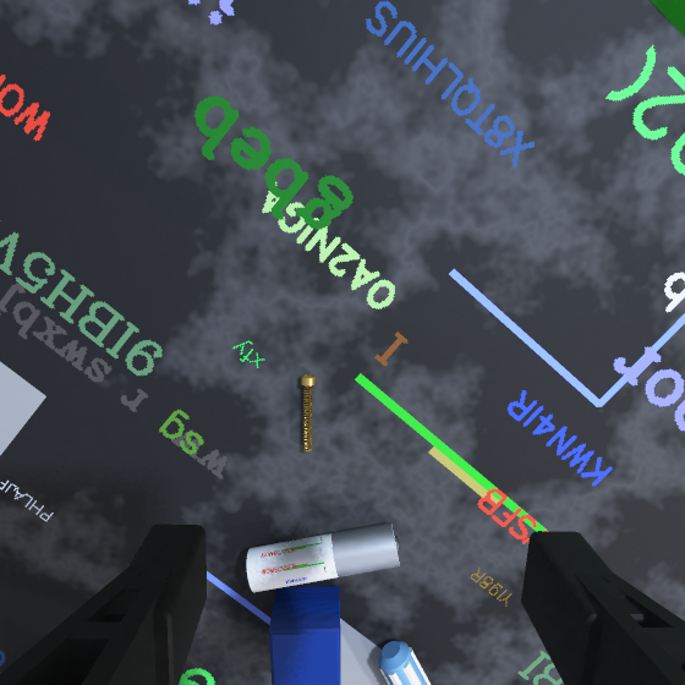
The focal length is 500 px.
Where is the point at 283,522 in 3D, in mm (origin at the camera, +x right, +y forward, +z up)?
(-27, 229, -82)

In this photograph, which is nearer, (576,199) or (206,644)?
(576,199)

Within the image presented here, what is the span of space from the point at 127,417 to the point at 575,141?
21.9cm

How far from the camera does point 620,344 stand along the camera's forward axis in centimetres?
21.4

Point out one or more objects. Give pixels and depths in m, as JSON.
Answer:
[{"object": "block", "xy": [306, 636], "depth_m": 0.207}, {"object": "battery", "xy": [322, 557], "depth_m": 0.214}, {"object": "bolt", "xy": [307, 410], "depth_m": 0.214}]

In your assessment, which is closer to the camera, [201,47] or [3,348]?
[201,47]

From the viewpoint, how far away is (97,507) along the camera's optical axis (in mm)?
227

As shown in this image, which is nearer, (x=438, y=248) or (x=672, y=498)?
(x=438, y=248)

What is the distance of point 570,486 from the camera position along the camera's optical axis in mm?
226

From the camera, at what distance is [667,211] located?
204 mm

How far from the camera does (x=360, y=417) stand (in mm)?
220

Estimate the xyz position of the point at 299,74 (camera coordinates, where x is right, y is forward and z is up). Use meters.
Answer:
(-0.017, 0.194, 0.104)

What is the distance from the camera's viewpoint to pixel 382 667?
0.750 feet

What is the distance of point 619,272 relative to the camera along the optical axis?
0.21 m

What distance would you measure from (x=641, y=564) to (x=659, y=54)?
21.9cm

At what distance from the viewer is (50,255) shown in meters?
0.21

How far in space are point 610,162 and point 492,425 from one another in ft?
0.39

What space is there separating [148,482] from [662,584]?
9.55 inches
